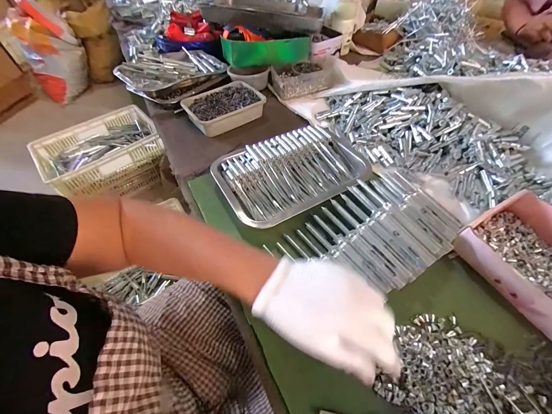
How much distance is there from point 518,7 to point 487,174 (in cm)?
91.7

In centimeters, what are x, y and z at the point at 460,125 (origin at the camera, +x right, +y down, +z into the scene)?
(36.9, -16.3, 49.8)

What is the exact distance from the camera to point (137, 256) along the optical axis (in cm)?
29.9

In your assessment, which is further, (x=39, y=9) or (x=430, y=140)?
(x=39, y=9)

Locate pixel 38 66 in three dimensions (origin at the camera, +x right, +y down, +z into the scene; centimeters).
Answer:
(-147.7, -87.3, 154.4)

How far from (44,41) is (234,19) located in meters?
1.516

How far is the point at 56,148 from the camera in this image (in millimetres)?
1045

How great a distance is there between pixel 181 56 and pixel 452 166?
2.413ft

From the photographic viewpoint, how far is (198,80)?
2.150 ft

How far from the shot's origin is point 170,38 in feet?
2.559

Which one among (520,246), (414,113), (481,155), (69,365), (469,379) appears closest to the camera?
(69,365)

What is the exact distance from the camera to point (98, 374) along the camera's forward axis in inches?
7.23

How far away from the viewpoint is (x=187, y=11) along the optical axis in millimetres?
894

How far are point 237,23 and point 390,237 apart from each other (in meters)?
0.703

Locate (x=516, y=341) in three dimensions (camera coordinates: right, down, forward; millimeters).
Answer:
(296, 165, 306)

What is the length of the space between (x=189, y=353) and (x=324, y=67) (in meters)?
0.711

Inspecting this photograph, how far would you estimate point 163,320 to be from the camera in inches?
17.13

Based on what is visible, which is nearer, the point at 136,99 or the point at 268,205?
the point at 268,205

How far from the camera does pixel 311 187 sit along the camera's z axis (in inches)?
18.34

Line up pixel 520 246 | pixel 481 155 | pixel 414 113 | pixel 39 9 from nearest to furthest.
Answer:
1. pixel 520 246
2. pixel 481 155
3. pixel 414 113
4. pixel 39 9

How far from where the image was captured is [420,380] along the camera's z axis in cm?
27.7

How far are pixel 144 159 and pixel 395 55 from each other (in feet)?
3.389

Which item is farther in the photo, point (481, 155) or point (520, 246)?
point (481, 155)
